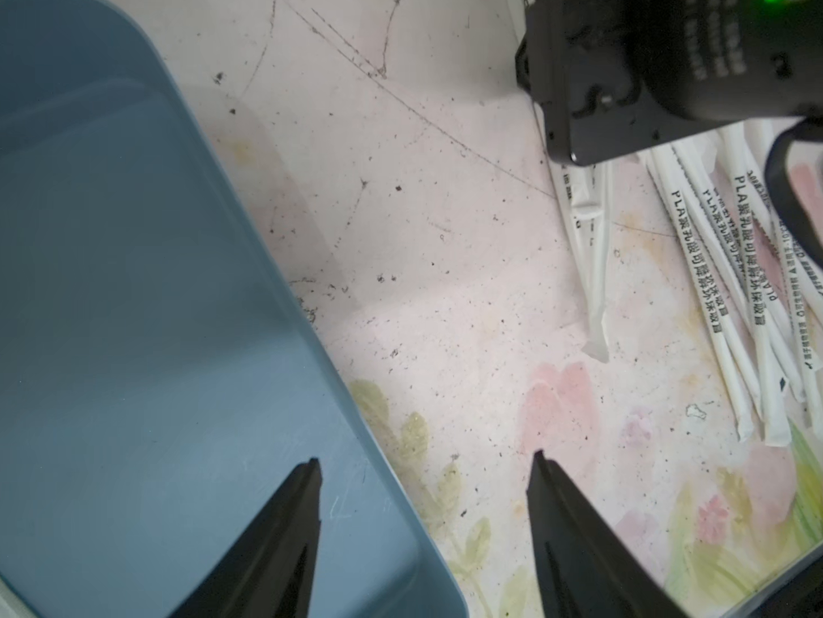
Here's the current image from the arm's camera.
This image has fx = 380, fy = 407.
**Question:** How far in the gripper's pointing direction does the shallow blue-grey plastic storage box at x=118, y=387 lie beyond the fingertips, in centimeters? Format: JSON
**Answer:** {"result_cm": 5.1}

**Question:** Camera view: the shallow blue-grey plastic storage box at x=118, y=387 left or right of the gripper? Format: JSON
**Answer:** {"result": "left"}

